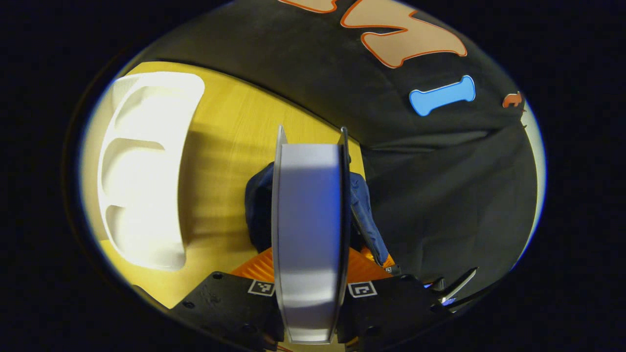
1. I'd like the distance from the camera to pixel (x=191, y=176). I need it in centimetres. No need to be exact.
Estimated at 23 cm.
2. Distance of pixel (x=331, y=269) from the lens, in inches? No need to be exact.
Depth: 3 in.
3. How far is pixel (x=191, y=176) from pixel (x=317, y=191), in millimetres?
It's about 283 mm.
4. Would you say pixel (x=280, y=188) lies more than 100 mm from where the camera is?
No
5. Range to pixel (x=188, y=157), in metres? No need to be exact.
It's about 0.23 m away.
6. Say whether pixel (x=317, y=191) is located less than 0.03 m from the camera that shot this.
No
